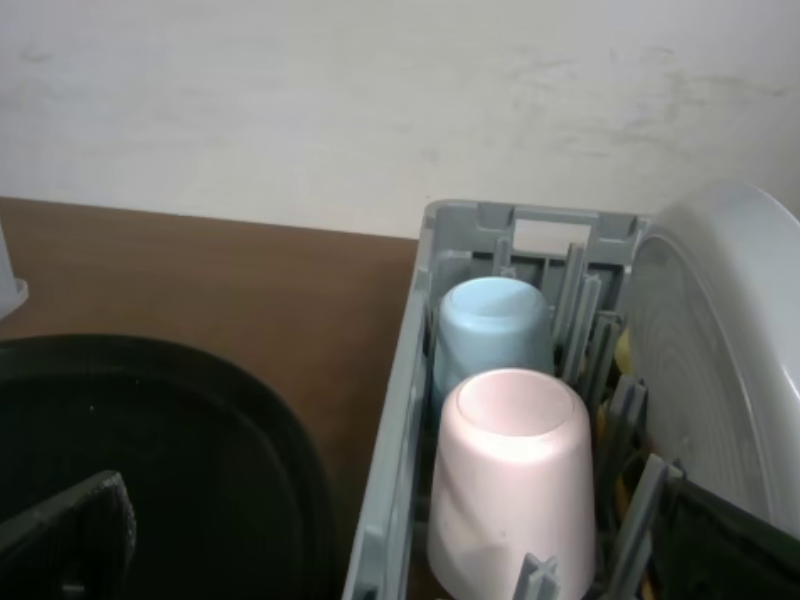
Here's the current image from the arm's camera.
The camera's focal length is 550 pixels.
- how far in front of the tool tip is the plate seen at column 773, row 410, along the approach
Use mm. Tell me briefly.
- 26 mm forward.
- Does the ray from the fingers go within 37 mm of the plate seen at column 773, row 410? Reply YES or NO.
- NO
